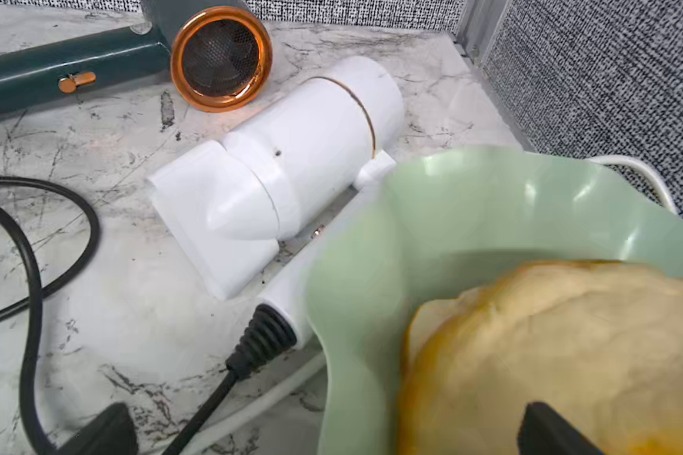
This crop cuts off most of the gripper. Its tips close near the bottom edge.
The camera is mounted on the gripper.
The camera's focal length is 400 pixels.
**Question:** Along the line the hand is pointing, how far ahead of the fingertips does the green plate located at 453,207 lie?
**Answer:** 13.6 centimetres.

**Question:** Operator question: is the green plate located at 453,207 on the right of the gripper? Write 1 for yes and 0 for no.
**Answer:** 1

